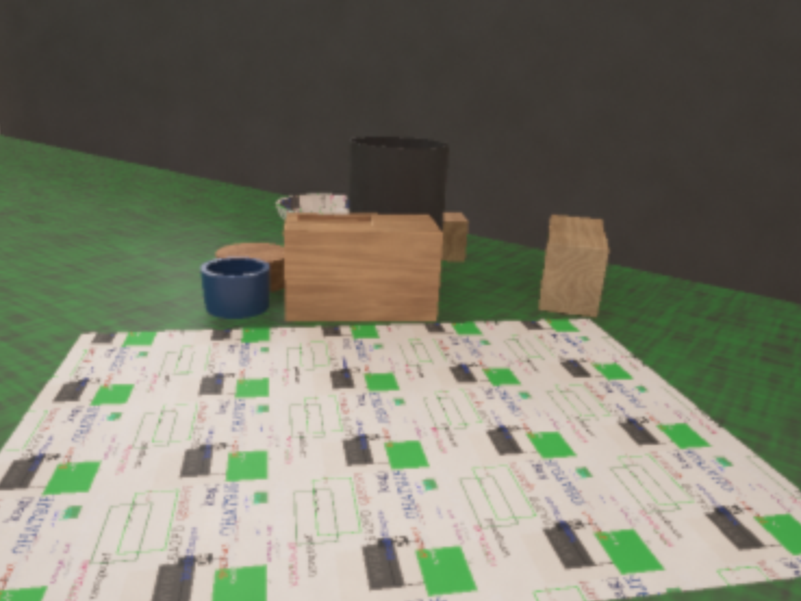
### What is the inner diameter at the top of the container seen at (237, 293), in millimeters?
34 mm

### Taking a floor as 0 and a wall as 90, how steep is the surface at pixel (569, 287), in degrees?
90°

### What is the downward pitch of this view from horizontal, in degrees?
20°

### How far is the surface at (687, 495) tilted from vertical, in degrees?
90°

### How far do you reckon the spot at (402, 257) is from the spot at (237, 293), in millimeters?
98 mm

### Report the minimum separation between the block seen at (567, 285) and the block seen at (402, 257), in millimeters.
70 mm

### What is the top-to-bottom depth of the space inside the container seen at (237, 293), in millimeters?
23 mm

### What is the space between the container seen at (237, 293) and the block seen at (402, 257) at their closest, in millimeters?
10 mm

